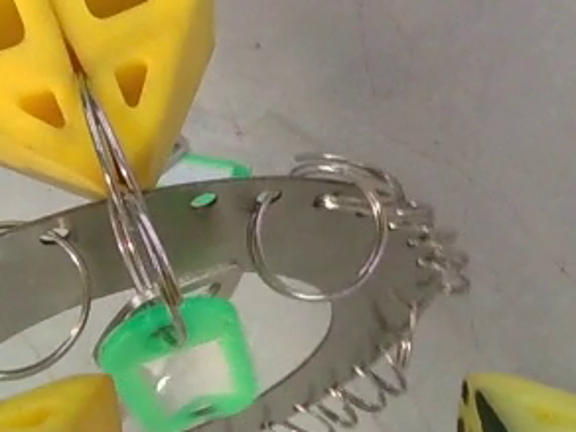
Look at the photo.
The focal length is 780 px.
How far into the scene is the spot at (42,91), counting from the camera in inches?
4.1 in
How far into the scene is the spot at (123,99), counting from the camera in inches?
4.2 in
How far into the scene is the spot at (356,310), counting from the camera in inches?
5.9 in
